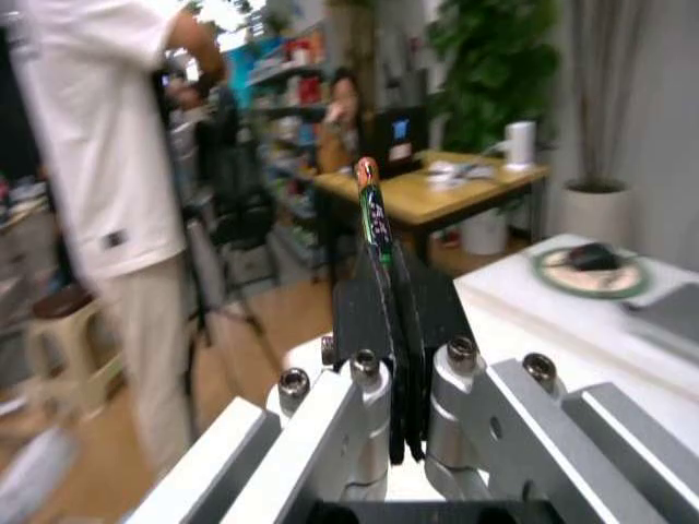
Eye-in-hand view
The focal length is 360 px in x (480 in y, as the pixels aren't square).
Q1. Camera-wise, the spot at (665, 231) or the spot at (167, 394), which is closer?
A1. the spot at (167, 394)

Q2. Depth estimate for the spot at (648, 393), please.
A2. about 0.50 meters

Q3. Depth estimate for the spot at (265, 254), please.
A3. about 3.41 meters

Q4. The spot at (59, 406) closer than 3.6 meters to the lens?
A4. yes

